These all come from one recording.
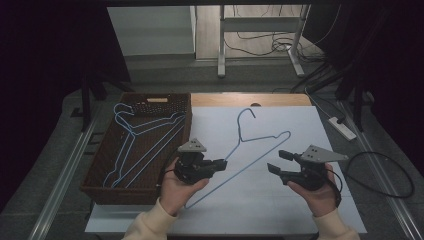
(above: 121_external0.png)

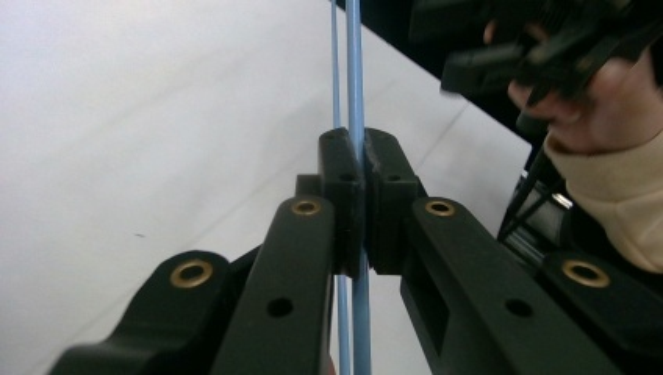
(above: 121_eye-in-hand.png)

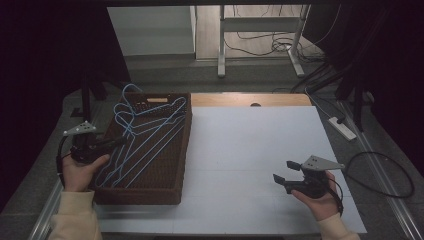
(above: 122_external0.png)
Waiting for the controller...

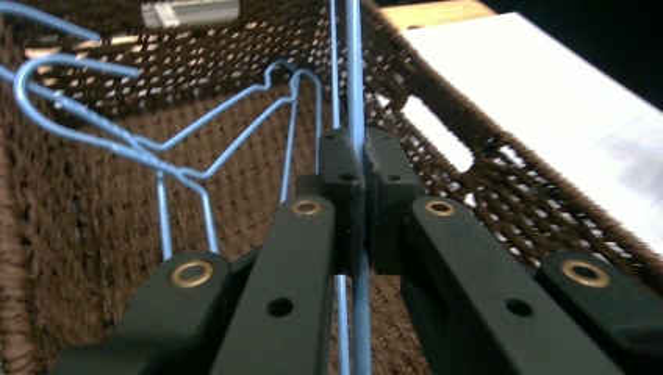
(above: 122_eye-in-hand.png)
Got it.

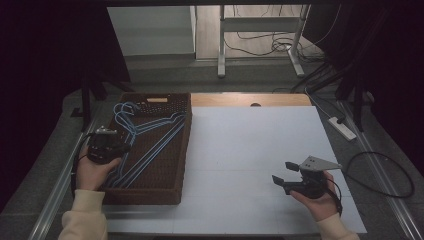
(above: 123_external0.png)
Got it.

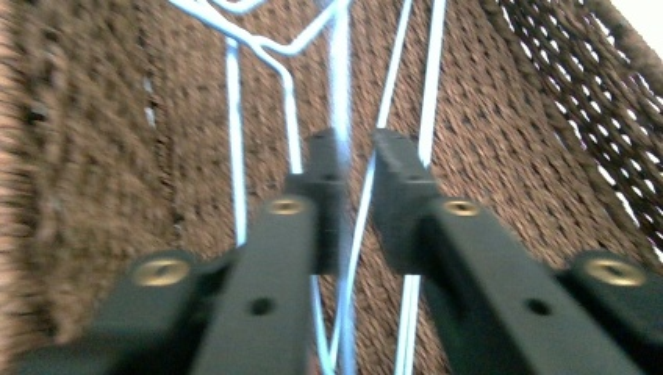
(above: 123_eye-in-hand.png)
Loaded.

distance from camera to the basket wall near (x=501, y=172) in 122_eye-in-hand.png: 23.2 cm
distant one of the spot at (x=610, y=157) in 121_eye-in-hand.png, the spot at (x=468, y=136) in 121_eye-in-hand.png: the spot at (x=468, y=136) in 121_eye-in-hand.png
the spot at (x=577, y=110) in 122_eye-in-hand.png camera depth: 49.4 cm
